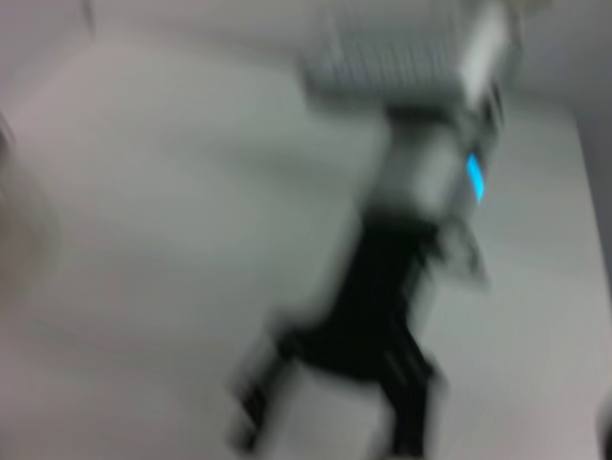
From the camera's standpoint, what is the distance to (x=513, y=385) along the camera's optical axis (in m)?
0.462

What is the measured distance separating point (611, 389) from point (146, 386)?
0.323m

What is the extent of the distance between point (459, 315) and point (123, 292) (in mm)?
254

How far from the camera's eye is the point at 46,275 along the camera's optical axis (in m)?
0.484

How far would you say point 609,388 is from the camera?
1.542 ft

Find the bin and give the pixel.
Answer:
(388,63)

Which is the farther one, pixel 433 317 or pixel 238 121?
pixel 238 121

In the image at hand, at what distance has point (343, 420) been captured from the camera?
425 millimetres

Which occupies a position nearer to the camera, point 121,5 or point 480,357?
point 480,357

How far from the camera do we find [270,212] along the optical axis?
56.4 cm

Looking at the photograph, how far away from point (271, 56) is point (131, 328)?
417mm

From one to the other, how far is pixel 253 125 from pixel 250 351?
10.91 inches

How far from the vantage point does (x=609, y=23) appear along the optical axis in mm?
707

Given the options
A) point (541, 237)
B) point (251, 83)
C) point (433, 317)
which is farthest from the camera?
point (251, 83)

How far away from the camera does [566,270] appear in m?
0.555

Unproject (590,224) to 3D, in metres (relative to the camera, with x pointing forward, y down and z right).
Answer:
(0.609, -0.005, 0.260)

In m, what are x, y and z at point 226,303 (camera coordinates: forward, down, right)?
(0.484, 0.055, -0.059)

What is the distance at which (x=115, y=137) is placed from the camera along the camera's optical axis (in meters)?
0.615
